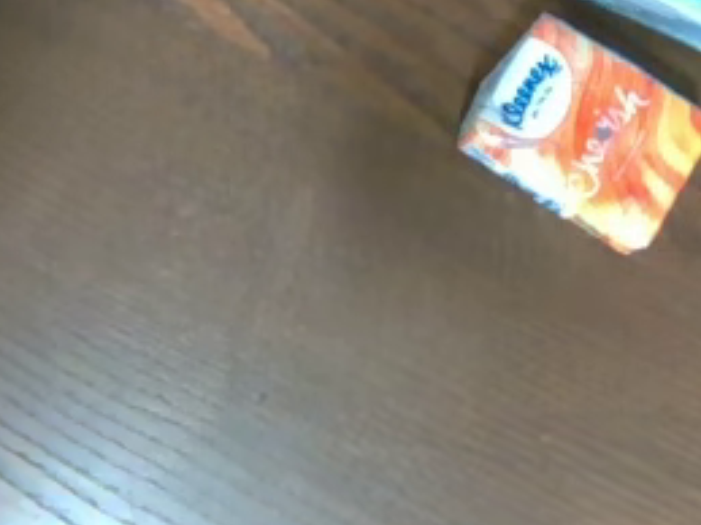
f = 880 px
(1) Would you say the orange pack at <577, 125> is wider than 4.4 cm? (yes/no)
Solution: yes
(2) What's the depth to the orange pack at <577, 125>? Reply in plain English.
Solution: The z-distance from the camera to the orange pack at <577, 125> is 11.7 in.
